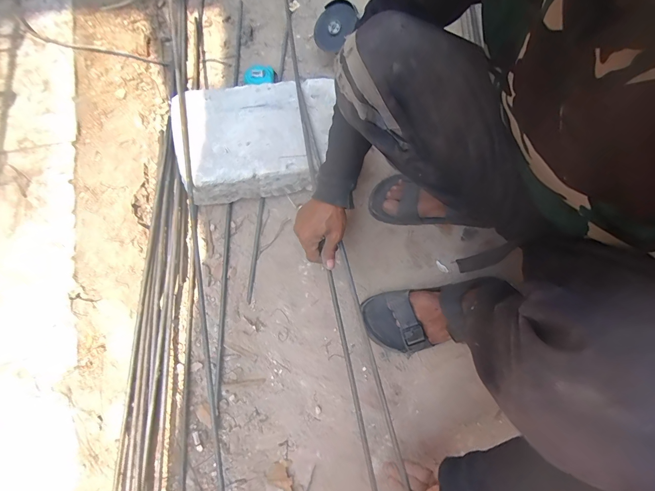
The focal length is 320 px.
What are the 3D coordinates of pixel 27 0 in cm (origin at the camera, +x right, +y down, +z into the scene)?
(-79.2, -64.7, 83.3)

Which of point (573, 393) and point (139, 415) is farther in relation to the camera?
point (139, 415)

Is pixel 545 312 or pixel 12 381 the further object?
pixel 12 381

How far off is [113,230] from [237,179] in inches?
9.91

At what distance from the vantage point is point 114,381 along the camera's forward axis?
517 mm

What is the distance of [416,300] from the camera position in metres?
0.56

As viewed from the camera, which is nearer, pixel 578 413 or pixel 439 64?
pixel 578 413

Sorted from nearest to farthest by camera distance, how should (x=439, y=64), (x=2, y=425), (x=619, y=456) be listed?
(x=619, y=456)
(x=439, y=64)
(x=2, y=425)

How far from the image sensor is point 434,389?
0.57 meters

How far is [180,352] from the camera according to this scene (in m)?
0.56

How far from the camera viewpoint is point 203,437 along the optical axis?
1.767ft

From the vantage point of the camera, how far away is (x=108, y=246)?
22.59 inches

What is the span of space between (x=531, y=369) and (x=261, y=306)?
1.567ft

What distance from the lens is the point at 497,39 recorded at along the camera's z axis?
278mm

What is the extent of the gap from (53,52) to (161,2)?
0.28 metres

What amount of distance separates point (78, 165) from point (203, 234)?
0.891ft

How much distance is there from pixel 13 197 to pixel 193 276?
354 millimetres

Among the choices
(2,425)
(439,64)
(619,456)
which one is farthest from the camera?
(2,425)

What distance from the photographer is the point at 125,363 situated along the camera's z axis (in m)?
0.52

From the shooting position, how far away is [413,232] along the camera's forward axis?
25.59 inches

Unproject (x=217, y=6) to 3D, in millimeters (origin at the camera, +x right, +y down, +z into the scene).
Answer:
(-280, -607, 802)

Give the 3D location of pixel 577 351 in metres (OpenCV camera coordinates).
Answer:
(0.139, 0.059, 0.175)

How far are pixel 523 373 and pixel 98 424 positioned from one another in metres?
0.60
